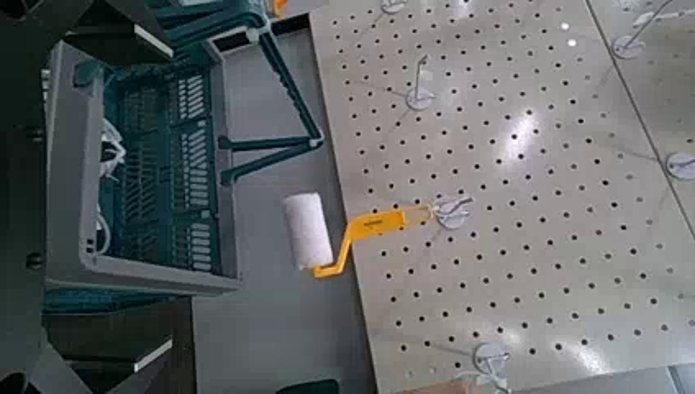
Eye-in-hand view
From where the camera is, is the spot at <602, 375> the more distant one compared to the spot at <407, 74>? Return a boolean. false
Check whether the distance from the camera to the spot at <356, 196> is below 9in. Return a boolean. false
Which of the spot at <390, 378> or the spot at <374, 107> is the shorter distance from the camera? The spot at <390, 378> sits closer.
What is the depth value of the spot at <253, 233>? Around 21.1in.
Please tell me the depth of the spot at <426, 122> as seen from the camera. Looks like 19.5in.
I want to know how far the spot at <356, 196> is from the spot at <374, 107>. It's about 5.3in.
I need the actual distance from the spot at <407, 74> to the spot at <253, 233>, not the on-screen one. The distance is about 13.0in.
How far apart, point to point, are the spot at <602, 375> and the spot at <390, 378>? Around 9.5in.
